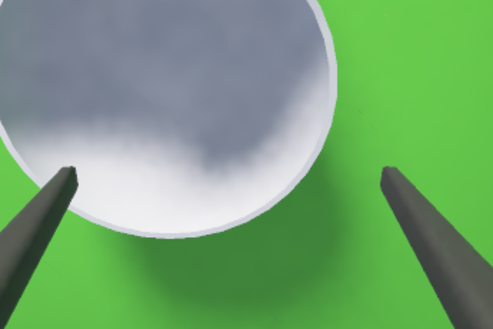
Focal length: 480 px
Looking at this frame, how far are the fingertips from the bowl @ (160,69)? About 5 in.
Distance, please: fingertips to the spot at (209,70). About 4 in.
